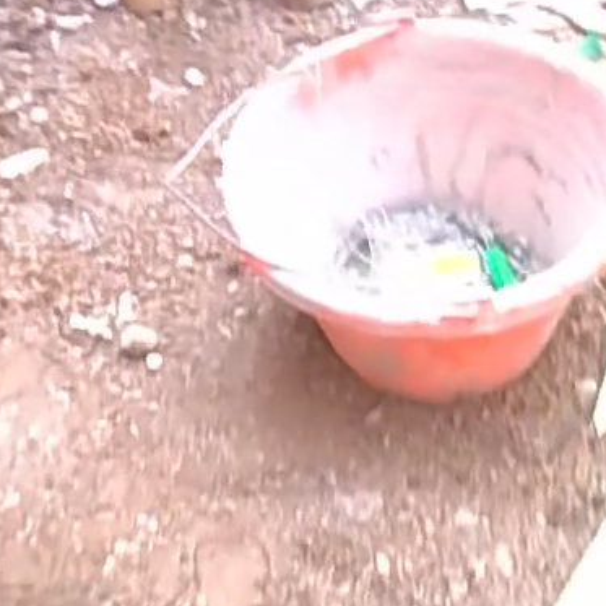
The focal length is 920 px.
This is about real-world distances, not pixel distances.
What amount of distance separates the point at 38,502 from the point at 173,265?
0.646ft

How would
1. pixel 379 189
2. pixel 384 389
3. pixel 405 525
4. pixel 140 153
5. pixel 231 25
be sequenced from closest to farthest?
pixel 405 525
pixel 384 389
pixel 379 189
pixel 140 153
pixel 231 25

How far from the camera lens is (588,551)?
1.672 ft

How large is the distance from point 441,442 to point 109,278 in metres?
0.268

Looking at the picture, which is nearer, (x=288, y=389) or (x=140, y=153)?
(x=288, y=389)

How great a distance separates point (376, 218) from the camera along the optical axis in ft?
2.168

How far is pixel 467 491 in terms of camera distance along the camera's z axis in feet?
1.807

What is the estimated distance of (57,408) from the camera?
0.614 m

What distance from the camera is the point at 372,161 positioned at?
2.102ft

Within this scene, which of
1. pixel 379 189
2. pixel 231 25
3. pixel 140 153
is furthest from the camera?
pixel 231 25

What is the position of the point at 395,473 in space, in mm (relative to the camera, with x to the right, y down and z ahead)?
(56, 101, 556)

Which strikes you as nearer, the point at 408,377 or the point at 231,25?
the point at 408,377

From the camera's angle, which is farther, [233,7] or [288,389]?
[233,7]

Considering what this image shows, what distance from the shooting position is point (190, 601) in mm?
509

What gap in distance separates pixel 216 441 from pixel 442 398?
143 mm

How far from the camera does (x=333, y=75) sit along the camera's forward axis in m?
0.591

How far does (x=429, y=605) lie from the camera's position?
0.508 meters

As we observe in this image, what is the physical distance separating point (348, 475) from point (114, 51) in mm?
487

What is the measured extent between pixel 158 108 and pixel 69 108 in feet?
0.253

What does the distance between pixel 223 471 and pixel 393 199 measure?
0.228m

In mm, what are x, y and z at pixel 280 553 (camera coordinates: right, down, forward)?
(-12, 140, 534)

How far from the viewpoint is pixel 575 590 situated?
19.58 inches

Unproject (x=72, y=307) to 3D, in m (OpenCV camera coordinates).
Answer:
(-0.161, 0.002, 0.660)
